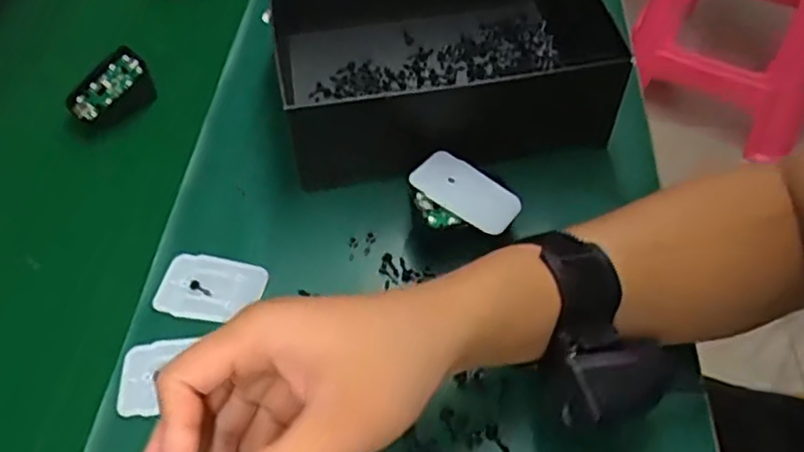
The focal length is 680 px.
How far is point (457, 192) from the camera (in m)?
0.440
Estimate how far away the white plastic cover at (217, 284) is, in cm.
44.4
